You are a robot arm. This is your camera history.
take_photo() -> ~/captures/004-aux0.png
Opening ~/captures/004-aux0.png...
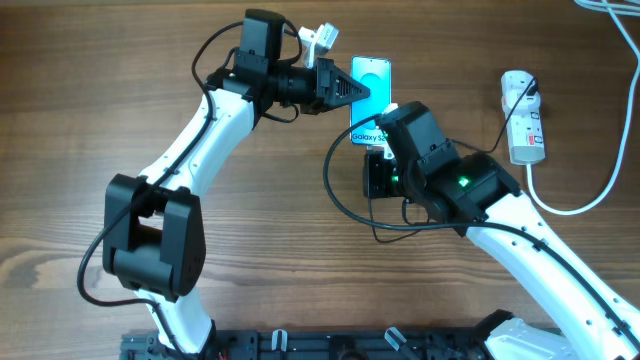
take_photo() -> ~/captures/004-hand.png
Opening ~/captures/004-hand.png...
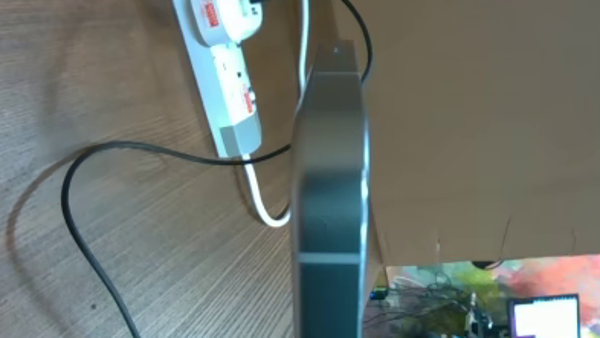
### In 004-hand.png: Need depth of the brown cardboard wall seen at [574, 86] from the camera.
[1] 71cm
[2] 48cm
[1]

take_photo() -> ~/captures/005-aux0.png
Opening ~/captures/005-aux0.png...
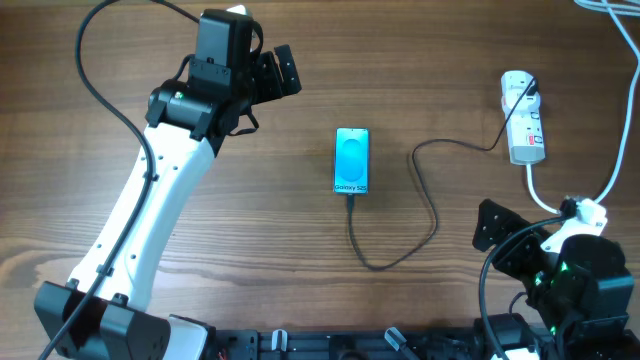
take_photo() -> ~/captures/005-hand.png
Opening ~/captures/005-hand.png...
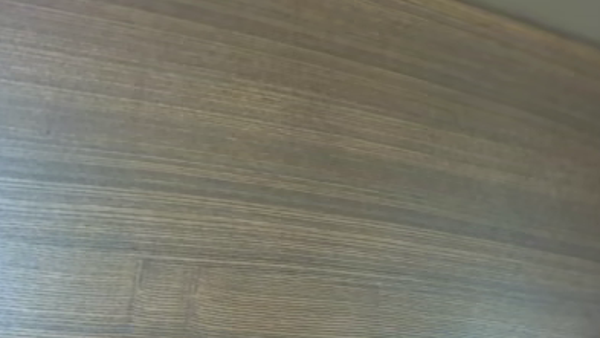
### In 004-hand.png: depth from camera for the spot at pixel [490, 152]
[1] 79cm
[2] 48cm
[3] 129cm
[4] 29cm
[1]

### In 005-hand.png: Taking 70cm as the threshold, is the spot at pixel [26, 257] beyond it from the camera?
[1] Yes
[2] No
[2]

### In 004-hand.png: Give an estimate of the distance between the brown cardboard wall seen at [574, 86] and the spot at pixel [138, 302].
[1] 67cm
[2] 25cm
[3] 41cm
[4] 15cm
[1]

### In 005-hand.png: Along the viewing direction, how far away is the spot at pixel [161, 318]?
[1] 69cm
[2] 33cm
[2]

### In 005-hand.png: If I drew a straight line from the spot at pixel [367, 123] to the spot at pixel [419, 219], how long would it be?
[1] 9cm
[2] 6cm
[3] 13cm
[1]

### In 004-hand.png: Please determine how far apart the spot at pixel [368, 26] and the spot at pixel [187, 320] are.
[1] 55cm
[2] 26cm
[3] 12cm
[1]

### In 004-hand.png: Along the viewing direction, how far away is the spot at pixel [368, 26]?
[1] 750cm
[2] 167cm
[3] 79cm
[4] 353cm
[3]

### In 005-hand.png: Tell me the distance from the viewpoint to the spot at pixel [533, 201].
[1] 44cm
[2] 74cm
[1]

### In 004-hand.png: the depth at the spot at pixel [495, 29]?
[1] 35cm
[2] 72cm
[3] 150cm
[2]

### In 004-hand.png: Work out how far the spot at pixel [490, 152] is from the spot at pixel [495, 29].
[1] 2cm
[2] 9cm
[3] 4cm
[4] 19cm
[4]

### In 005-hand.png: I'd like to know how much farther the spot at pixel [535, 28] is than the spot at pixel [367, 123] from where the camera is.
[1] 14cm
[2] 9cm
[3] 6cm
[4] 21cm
[2]

